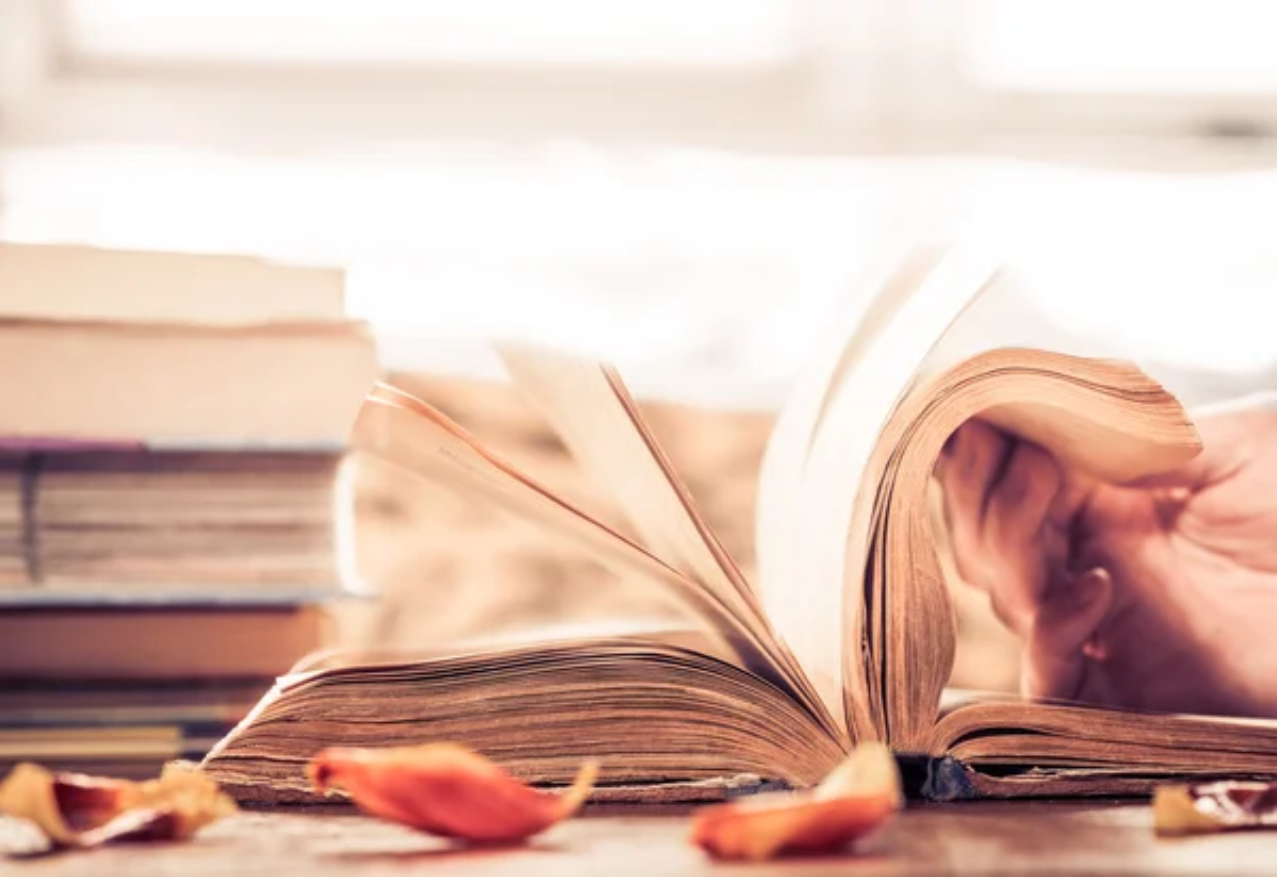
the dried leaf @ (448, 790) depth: 501 mm.
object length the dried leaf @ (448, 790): 55 mm.
